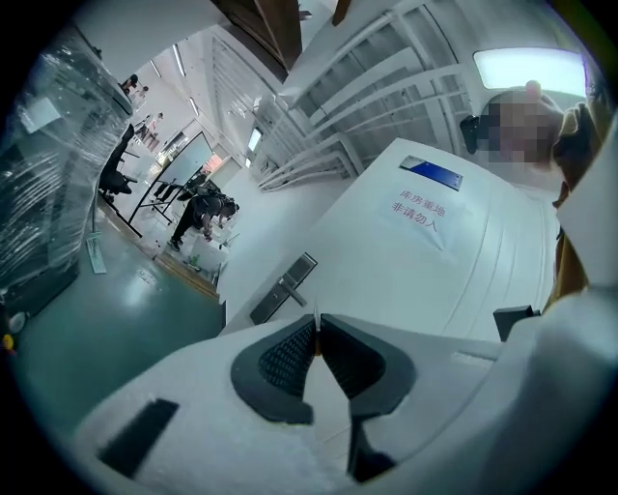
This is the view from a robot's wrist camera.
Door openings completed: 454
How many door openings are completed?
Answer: 454 door openings have been completed.
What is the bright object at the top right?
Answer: It is a lit rectangular ceiling light.
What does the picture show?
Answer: A fisheye view shows a black-jawed gripper in front of a white door with a handle and a red-lettered notice, with people in a workspace to the left.
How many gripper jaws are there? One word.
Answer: Two
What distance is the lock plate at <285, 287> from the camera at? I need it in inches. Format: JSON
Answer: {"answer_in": 18.9}
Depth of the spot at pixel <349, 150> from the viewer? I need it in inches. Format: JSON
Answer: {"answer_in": 49.7}
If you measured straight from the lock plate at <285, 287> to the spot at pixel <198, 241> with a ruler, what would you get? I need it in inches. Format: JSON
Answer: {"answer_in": 101.1}
